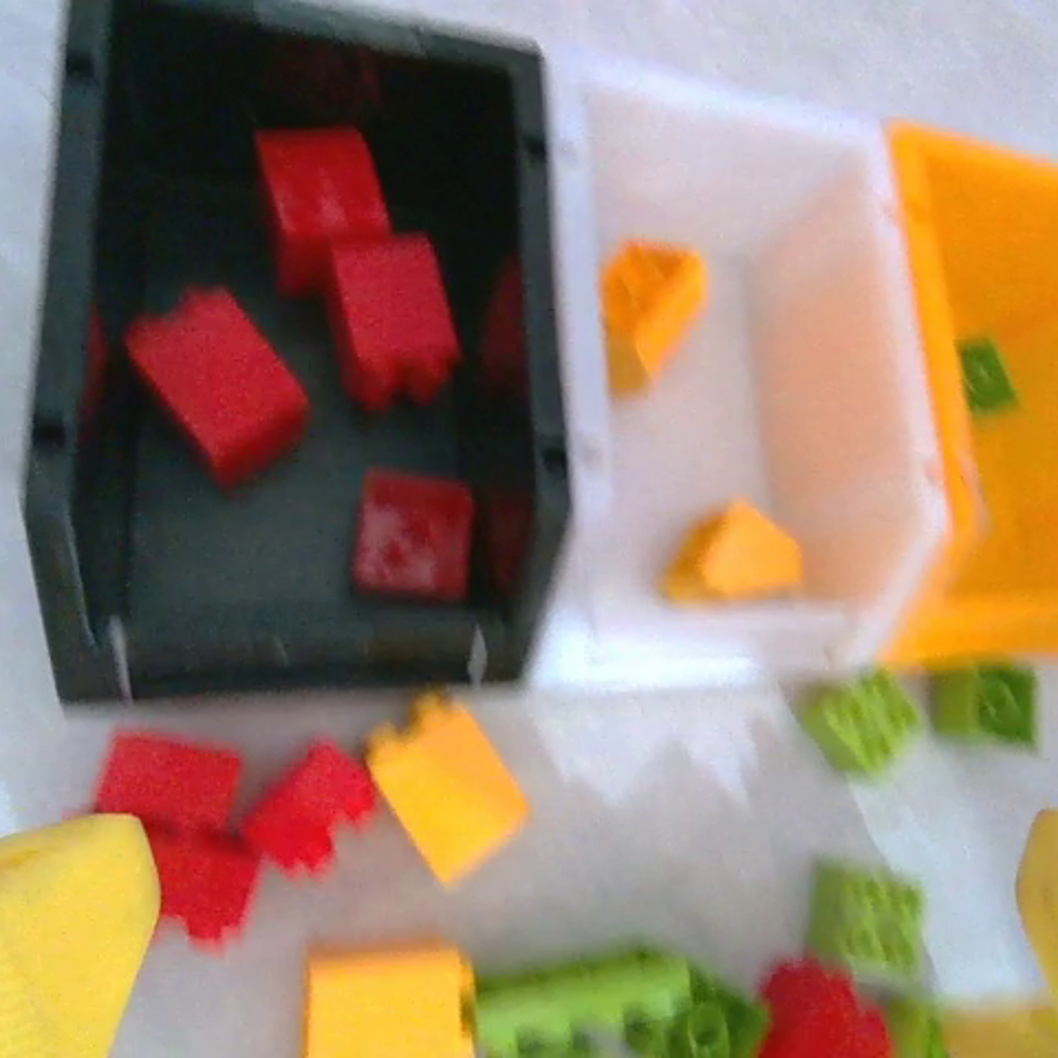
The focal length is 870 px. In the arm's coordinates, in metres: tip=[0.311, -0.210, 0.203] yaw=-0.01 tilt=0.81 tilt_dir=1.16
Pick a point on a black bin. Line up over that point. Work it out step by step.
Black bin: pixel (177, 585)
Spot straight below the gripper: (361, 813)
Offset right in the image ≈ -0.053 m
Offset up in the image ≈ 0.064 m
Image right, in the arm's axes = (cos(yaw), sin(yaw)) = (cos(-0.01), sin(-0.01)) = (1.000, -0.010)
Image up, in the arm's axes = (-sin(yaw), cos(yaw)) = (0.010, 1.000)
Move = offset right · image right + offset up · image up = -0.053 · (1.000, -0.010) + 0.064 · (0.010, 1.000) = (-0.052, 0.065) m
Goal = tip + move = (0.311, -0.210) + (-0.052, 0.065) = (0.259, -0.145) m
Length of the move = √((-0.052)² + 0.065²) = 0.083 m
Lined up before moving (within 0.02 m)? 0.083 ≥ 0.02, so no
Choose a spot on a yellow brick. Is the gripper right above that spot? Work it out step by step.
Yellow brick: pixel (450, 792)
Spot straight below the gripper: (361, 813)
Offset right in the image ≈ 0.024 m
Offset up in the image ≈ 0.005 m
Image right, in the arm's axes = (cos(yaw), sin(yaw)) = (cos(-0.01), sin(-0.01)) = (1.000, -0.010)
Image up, in the arm's axes = (-sin(yaw), cos(yaw)) = (0.010, 1.000)
Move = offset right · image right + offset up · image up = 0.024 · (1.000, -0.010) + 0.005 · (0.010, 1.000) = (0.024, 0.005) m
Goal = tip + move = (0.311, -0.210) + (0.024, 0.005) = (0.335, -0.205) m
Length of the move = √(0.024² + 0.005²) = 0.025 m
Lined up (within 0.02 m)? 0.025 ≥ 0.02, so no
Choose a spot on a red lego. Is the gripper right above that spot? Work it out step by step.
Red lego: pixel (206, 362)
Spot straight below the gripper: (361, 813)
Offset right in the image ≈ -0.051 m
Offset up in the image ≈ 0.119 m
Image right, in the arm's axes = (cos(yaw), sin(yaw)) = (cos(-0.01), sin(-0.01)) = (1.000, -0.010)
Image up, in the arm's axes = (-sin(yaw), cos(yaw)) = (0.010, 1.000)
Move = offset right · image right + offset up · image up = -0.051 · (1.000, -0.010) + 0.119 · (0.010, 1.000) = (-0.050, 0.120) m
Goal = tip + move = (0.311, -0.210) + (-0.050, 0.120) = (0.261, -0.090) m
Length of the move = √((-0.050)² + 0.120²) = 0.130 m
Lined up (within 0.02 m)? 0.130 ≥ 0.02, so no
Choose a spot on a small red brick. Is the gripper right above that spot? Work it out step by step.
Small red brick: pixel (322, 192)
Spot straight below the gripper: (361, 813)
Offset right in the image ≈ -0.025 m
Offset up in the image ≈ 0.176 m
Image right, in the arm's axes = (cos(yaw), sin(yaw)) = (cos(-0.01), sin(-0.01)) = (1.000, -0.010)
Image up, in the arm's axes = (-sin(yaw), cos(yaw)) = (0.010, 1.000)
Move = offset right · image right + offset up · image up = -0.025 · (1.000, -0.010) + 0.176 · (0.010, 1.000) = (-0.023, 0.176) m
Goal = tip + move = (0.311, -0.210) + (-0.023, 0.176) = (0.288, -0.034) m
Length of the move = √((-0.023)² + 0.176²) = 0.177 m
Lined up (within 0.02 m)? 0.177 ≥ 0.02, so no
